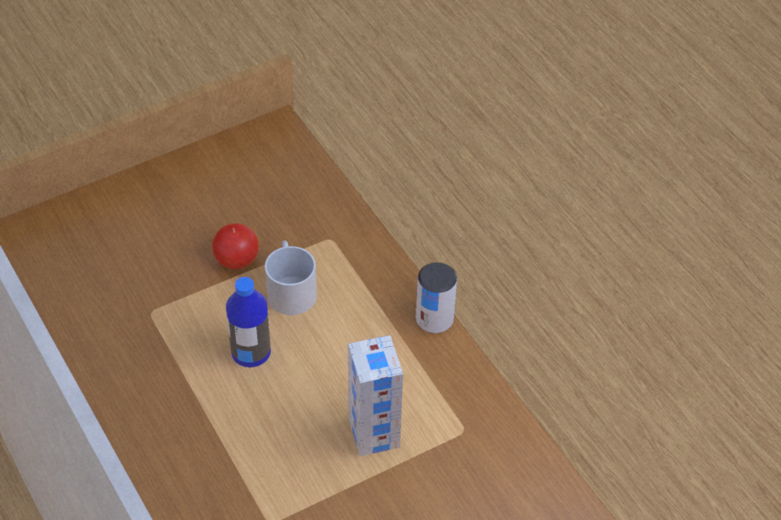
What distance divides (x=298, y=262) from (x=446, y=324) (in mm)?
284

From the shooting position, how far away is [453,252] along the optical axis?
3.478m

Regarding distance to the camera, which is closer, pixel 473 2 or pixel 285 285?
pixel 285 285

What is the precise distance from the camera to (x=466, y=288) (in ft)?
11.173

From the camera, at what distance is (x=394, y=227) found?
3527mm

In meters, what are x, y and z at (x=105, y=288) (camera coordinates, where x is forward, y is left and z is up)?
(2.523, 0.506, -0.050)

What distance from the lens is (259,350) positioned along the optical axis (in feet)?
7.841

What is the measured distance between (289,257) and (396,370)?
0.423m

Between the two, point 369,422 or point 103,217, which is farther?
point 103,217

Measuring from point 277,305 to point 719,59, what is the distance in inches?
76.43

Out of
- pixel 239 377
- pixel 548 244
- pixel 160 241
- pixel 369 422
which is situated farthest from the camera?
pixel 548 244

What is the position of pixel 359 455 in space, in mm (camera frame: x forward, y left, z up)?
(2305, 49, -317)

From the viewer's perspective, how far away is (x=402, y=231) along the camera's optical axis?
3.517 metres

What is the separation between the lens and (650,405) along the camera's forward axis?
3200 millimetres

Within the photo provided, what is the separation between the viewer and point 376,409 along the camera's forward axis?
7.263 feet

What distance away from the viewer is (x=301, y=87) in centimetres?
384.2

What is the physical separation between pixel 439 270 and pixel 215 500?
0.532m
